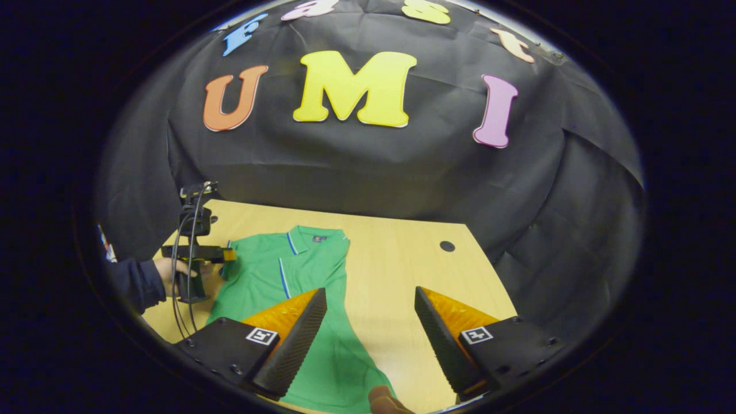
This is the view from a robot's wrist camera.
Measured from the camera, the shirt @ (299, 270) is 41.0 centimeters away.
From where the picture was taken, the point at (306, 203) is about 64.3 centimeters away.
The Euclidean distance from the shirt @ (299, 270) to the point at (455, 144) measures 61.1 centimeters.
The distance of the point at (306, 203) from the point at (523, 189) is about 88.9 centimeters.
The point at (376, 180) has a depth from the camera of 59.2 centimeters.
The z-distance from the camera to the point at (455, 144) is 51.0 centimeters.
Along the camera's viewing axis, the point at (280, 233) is 51.6 centimeters out.
